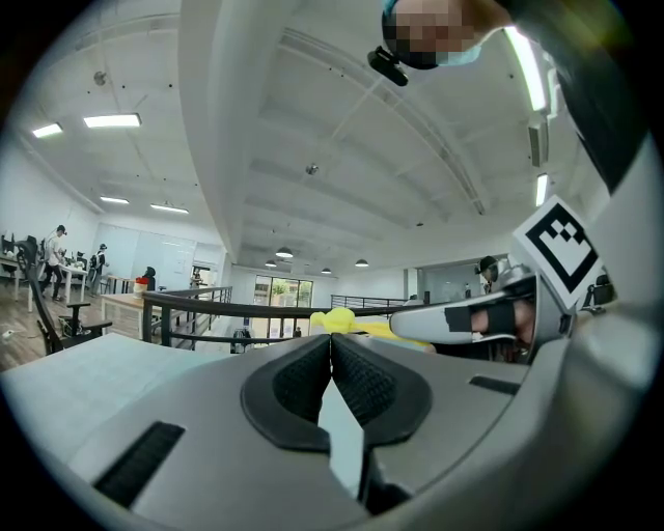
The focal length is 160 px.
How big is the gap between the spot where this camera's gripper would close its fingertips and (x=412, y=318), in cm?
6.2

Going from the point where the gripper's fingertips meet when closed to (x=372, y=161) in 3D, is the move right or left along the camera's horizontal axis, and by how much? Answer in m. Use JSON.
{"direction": "right", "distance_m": 0.860}

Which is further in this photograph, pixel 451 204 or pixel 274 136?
pixel 451 204

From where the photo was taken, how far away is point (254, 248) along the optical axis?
249.52 inches

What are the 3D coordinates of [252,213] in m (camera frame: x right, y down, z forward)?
(-2.528, -1.539, 4.696)

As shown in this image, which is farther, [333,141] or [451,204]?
[451,204]

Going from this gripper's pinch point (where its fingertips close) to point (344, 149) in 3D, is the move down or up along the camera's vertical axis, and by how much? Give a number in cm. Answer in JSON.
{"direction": "up", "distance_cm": 212.2}

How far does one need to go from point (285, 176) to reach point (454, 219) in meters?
5.031

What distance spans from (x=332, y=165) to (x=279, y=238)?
4.172m

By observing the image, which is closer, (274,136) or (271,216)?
(274,136)

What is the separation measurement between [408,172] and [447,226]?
258.5 centimetres

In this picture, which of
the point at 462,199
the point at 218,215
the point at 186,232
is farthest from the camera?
the point at 186,232

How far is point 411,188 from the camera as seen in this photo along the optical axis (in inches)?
132.97

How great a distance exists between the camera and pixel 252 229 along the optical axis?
5.694m

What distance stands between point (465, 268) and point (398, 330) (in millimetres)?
6009

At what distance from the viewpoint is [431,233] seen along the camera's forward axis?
4.691 m

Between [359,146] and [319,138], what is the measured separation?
74.9cm

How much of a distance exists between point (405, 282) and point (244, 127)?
6169 mm

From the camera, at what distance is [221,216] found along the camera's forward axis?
2.163m

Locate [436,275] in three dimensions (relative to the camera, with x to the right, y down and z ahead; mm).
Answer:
(3848, 558, 4988)

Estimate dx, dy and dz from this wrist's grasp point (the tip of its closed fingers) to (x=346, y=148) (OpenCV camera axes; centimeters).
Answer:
(29.3, -212.3, 242.1)

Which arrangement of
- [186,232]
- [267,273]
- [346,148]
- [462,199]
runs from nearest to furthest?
[346,148], [462,199], [186,232], [267,273]

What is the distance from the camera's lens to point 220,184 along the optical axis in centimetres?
158.2

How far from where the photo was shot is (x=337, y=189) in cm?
384.0

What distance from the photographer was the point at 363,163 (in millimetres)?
2845

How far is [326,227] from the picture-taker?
5593 mm

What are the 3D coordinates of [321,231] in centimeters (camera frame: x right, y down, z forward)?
(-33.5, -108.5, 590.4)
